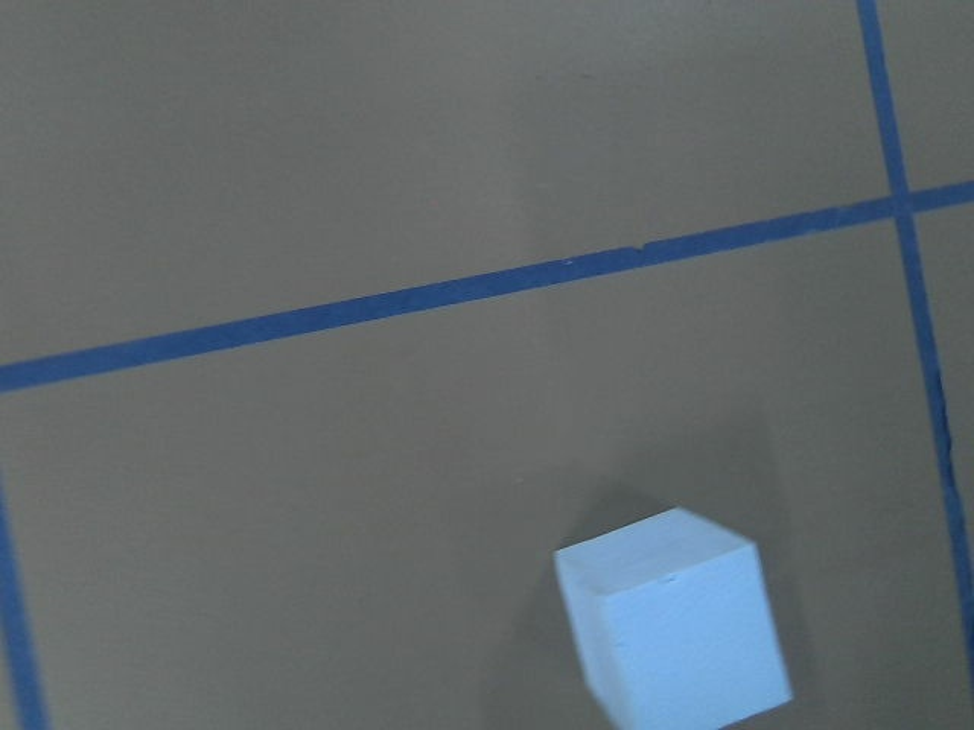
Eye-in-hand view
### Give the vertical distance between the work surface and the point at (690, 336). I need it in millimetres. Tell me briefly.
Its height is 0 mm.

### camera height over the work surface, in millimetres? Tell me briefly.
It's 284 mm up.

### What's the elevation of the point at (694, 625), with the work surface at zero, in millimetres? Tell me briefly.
Its height is 45 mm.

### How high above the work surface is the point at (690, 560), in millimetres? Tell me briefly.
Its height is 39 mm.

